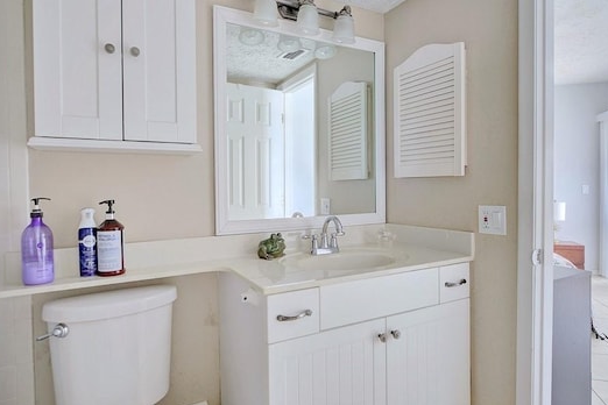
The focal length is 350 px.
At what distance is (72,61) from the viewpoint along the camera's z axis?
1.15m

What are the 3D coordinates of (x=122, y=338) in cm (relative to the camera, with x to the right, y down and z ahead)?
(-61, 46, 121)

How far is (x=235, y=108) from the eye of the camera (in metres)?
1.60

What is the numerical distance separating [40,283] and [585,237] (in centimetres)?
550

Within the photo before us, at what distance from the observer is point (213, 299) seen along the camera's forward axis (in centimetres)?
157

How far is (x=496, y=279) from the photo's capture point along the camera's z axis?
1.43m

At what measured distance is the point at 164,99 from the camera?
1.30 metres

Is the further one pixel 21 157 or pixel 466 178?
pixel 466 178

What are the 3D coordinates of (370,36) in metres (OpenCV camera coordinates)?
(0.37, -0.93, 1.94)

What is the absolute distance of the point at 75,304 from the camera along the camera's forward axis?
3.83 ft

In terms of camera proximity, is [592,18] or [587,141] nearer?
[592,18]

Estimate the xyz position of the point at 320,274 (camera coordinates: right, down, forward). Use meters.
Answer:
(0.06, 0.26, 1.31)

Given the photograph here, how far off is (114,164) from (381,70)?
4.74ft

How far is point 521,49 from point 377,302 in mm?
1072

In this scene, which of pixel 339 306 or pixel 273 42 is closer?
pixel 339 306

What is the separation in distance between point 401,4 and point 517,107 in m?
0.91

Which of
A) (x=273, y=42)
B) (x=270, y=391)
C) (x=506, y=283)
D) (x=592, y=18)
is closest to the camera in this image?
(x=270, y=391)

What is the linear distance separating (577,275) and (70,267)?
2028 millimetres

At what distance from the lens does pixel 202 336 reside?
1.55 meters

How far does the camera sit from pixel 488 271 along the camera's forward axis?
1457 mm

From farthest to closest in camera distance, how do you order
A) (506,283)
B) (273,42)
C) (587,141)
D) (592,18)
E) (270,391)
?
1. (587,141)
2. (592,18)
3. (273,42)
4. (506,283)
5. (270,391)

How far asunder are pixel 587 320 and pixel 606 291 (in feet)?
8.88

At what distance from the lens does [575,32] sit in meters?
2.53
